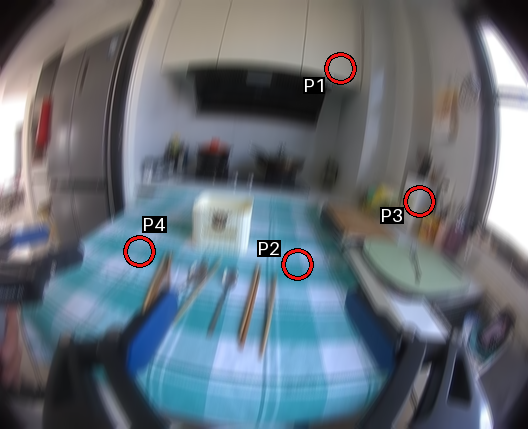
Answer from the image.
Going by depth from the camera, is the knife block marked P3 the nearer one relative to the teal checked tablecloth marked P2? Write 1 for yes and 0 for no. 0
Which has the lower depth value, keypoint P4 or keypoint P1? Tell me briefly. Closer: keypoint P4
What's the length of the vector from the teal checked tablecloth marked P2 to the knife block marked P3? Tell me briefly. approx 71 centimeters
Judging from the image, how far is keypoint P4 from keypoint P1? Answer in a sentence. It comes to 136 centimeters.
